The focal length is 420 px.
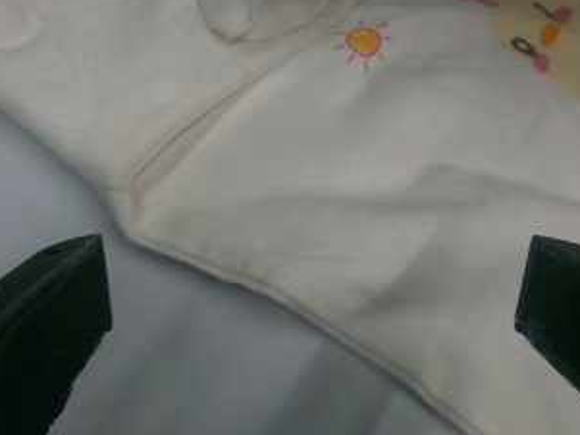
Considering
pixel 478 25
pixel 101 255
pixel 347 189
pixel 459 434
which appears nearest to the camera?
pixel 101 255

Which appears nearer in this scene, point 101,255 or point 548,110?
point 101,255

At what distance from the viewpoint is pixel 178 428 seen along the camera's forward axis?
4.28 inches

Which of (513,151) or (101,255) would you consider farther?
(513,151)

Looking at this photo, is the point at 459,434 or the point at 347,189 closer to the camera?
the point at 459,434

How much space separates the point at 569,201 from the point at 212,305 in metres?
0.137

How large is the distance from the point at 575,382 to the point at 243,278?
3.21 inches

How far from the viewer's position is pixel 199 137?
0.145 m

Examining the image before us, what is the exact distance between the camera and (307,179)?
0.473ft

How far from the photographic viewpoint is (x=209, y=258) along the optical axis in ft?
0.402

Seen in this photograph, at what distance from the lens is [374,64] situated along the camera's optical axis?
175 millimetres

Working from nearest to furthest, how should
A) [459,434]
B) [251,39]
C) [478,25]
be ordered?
[459,434], [251,39], [478,25]

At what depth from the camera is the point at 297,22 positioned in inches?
6.91

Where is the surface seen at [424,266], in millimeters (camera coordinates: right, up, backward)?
(44, -16, -138)

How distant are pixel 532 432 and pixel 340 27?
6.41 inches

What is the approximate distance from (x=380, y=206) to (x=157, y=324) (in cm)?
8.2

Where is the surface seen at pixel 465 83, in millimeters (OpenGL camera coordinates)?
(74, 56, -178)

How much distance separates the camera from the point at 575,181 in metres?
0.165

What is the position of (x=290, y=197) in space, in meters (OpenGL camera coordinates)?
(0.000, 0.007, -0.140)

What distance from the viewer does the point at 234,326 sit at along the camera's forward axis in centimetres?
12.3

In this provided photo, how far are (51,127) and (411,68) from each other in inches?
5.49

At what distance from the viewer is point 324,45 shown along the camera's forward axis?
6.89 inches

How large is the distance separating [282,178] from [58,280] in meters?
0.088
